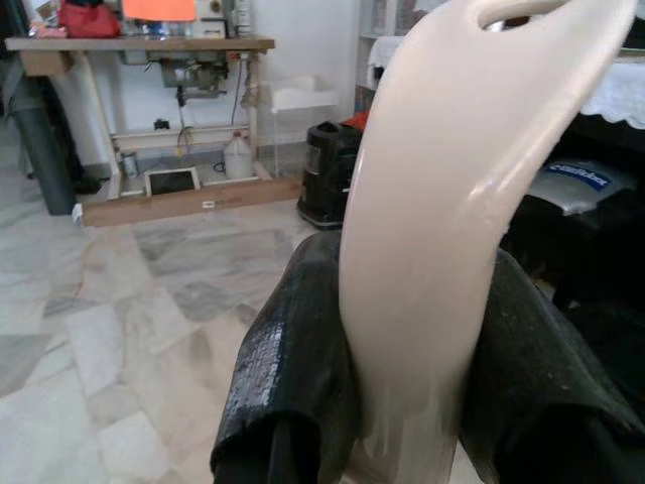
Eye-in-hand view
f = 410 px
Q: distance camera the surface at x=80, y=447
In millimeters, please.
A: The camera is 880 millimeters from the surface at x=80, y=447.
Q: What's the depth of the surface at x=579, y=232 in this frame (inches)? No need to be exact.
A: 37 inches.
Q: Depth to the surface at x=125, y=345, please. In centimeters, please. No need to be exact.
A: 112 centimeters, roughly.
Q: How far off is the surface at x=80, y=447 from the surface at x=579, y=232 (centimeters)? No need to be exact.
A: They're about 122 centimeters apart.
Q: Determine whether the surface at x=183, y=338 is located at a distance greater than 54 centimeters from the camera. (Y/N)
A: Y
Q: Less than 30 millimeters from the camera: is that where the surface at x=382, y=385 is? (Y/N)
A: N
